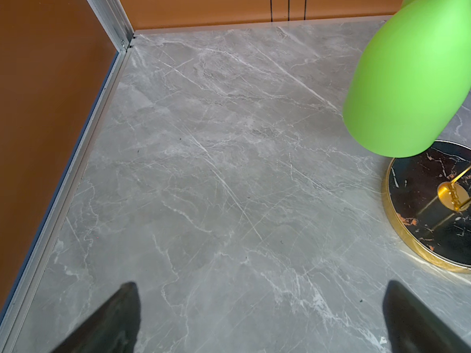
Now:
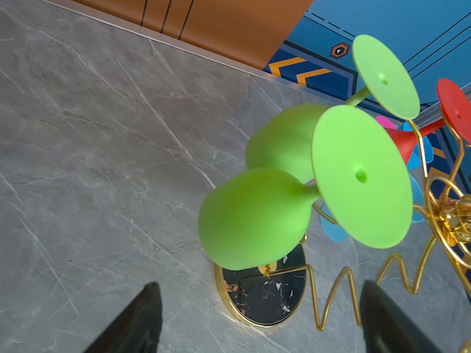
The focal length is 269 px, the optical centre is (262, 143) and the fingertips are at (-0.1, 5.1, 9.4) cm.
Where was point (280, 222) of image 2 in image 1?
[429, 41]
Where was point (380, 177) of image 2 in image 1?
out of view
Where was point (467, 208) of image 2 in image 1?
out of view
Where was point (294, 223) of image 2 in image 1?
[445, 37]
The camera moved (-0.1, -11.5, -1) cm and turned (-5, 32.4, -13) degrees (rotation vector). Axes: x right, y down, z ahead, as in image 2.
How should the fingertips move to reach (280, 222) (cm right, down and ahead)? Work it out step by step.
In image 1: (429, 41)
Lens distortion: small
Corrected for the turn = (429, 41) rotated by (5, -32.4, 13) degrees = (280, 52)
Disparity in y = 52 - 222 = -170 px
Pixels from centre = 52 - 143 = -91 px
Depth = (focal length · move down - pixels from centre · move ahead) / disparity = (269 · (-11.5) - (-91) · (-1)) / (-170) = (-3093.5 - 91) / (-170) = -3184.5 / (-170) = 18.7 cm
Right of the camera ≈ 1.3 cm
Down from the camera ≈ 5.1 cm
Offset = (right, down, depth) - fingertips = (1.3, 5.1, 18.7) - (-0.1, 5.1, 9.4) = (1.4, 0.0, 9.3) cm
Would the fingertips close on that exact spot? no
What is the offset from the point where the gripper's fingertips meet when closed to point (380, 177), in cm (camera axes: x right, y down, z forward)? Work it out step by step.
In image 1: out of view, so can't triangulate
Depth ≈ 15.6 cm
Right of the camera ≈ 6.8 cm
Down from the camera ≈ 1.8 cm
Offset = (right, down, depth) - fingertips = (6.8, 1.8, 15.6) - (-0.1, 5.1, 9.4) = (6.9, -3.3, 6.2) cm
Would the fingertips close on that exact spot? no
